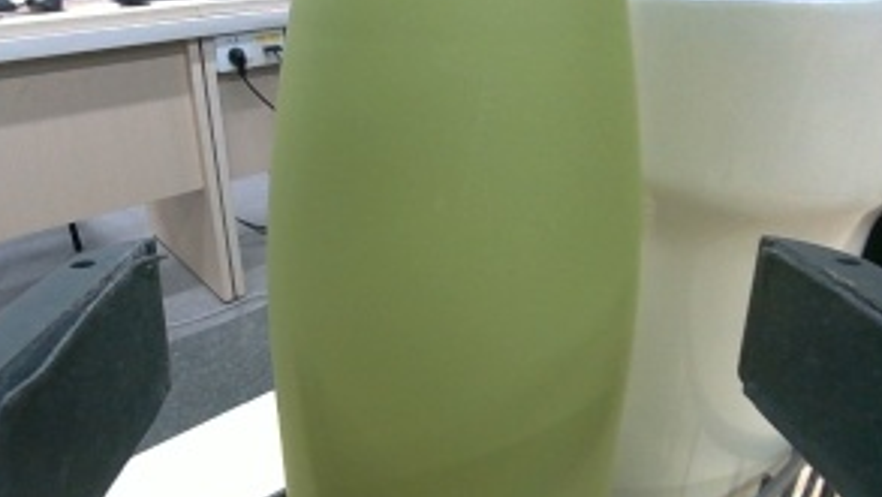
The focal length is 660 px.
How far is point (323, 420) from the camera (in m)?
0.103
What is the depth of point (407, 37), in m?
0.081
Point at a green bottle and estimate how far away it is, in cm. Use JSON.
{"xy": [453, 260], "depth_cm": 8.7}
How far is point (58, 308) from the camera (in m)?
0.075
